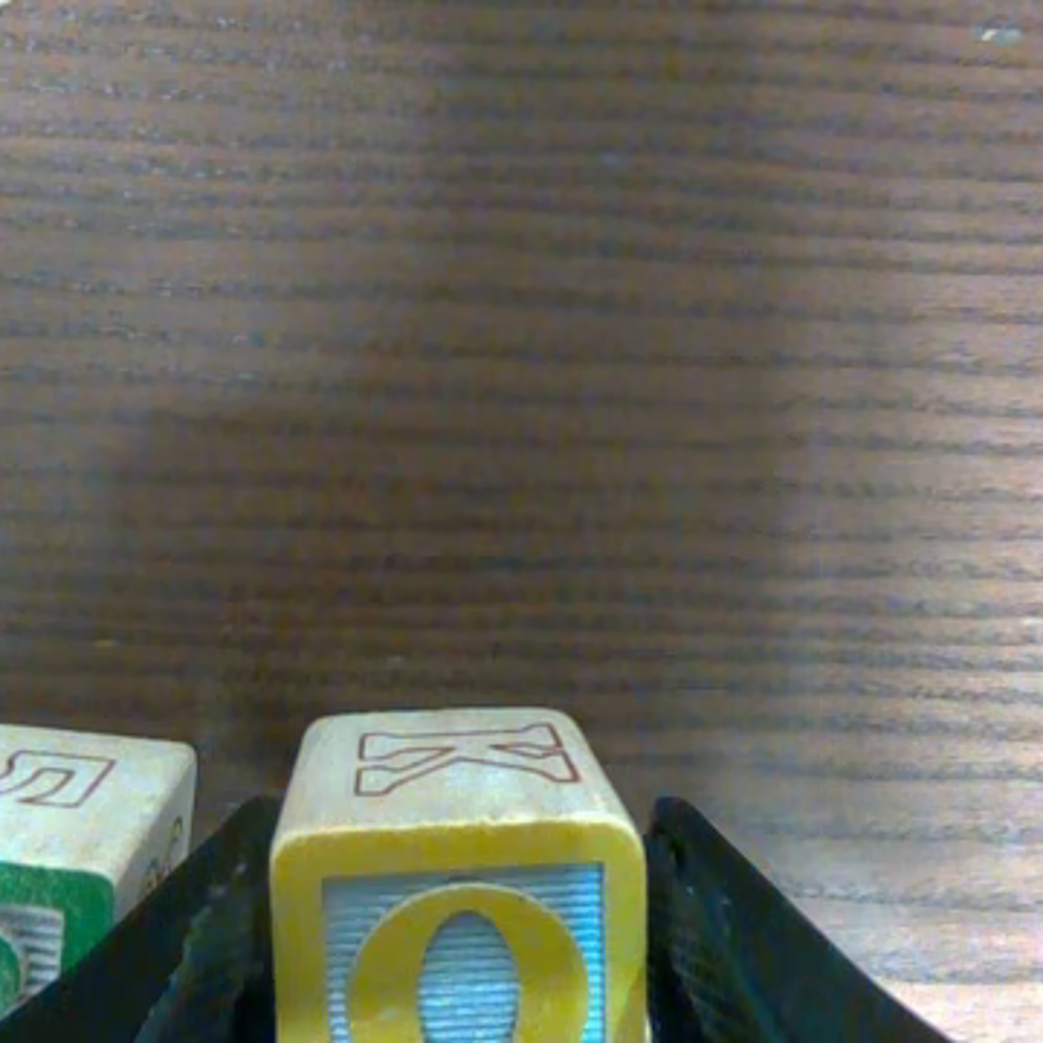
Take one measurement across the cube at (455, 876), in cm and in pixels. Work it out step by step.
True span ≈ 2.9 cm
Endpoints: (270, 876), (644, 876)
Span in the image = 644 - 270 = 374 px
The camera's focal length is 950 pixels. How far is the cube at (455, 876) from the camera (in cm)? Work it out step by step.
Distance from the camera = focal length * true span / span in the image = 950 * 2.9 / 374 = 7.4 cm
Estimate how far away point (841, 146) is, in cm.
10.1
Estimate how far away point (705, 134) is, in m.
0.100
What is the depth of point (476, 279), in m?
0.100
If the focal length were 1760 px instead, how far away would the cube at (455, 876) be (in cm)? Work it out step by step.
Distance from the camera = focal length * true span / span in the image = 1760 * 2.9 / 374 = 13.6 cm
